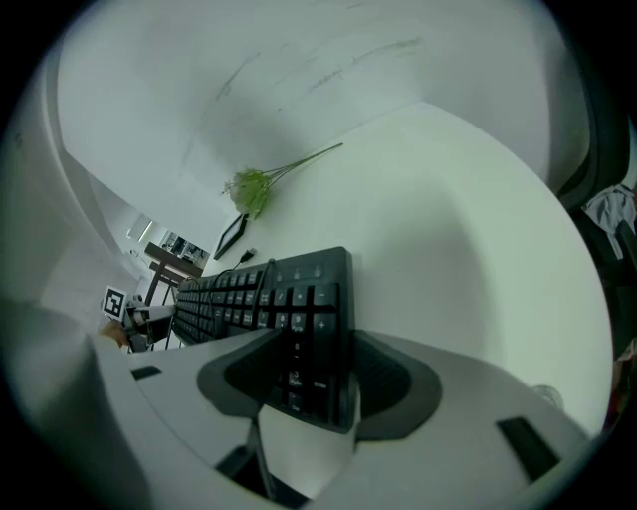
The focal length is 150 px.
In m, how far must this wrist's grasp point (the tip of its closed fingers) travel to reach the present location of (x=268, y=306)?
0.039

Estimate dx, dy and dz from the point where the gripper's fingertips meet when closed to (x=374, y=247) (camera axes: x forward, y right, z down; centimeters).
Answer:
(3.1, 5.9, -6.0)

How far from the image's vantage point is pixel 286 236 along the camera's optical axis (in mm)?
238

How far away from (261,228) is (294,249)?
0.146 metres

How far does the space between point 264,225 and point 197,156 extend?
16.34 inches

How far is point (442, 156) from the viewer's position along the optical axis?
131mm

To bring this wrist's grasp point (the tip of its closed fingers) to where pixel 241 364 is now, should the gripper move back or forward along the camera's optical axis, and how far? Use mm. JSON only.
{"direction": "back", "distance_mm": 47}

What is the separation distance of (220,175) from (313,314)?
0.596 metres

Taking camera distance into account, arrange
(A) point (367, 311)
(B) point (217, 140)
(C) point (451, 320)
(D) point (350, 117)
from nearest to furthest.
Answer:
(C) point (451, 320), (A) point (367, 311), (D) point (350, 117), (B) point (217, 140)

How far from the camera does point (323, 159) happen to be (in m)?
0.302

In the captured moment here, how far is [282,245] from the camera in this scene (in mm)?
231

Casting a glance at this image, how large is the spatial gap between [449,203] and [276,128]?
0.430 m

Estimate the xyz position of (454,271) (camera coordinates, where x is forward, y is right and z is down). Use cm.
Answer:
(8.7, 9.7, 1.2)

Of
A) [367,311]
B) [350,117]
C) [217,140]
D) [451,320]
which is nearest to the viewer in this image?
[451,320]

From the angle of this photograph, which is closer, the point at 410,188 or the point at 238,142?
the point at 410,188

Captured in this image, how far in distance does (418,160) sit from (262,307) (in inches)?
9.42

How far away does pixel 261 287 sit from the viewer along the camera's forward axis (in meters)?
0.127

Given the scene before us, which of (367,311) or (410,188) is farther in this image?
(410,188)

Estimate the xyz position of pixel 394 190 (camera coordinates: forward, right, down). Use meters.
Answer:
(0.153, 0.085, -0.073)

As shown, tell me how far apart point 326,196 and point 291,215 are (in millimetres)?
76

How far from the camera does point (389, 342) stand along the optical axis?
0.244 ft

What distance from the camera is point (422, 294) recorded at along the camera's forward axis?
0.095 metres

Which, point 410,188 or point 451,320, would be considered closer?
point 451,320

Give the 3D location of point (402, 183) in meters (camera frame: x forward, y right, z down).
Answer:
(0.151, 0.095, -0.082)

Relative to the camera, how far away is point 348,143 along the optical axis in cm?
27.8

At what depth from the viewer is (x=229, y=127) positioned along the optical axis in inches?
12.13

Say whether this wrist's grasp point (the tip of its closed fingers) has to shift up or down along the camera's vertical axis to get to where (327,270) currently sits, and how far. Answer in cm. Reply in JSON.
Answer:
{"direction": "up", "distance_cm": 4.1}
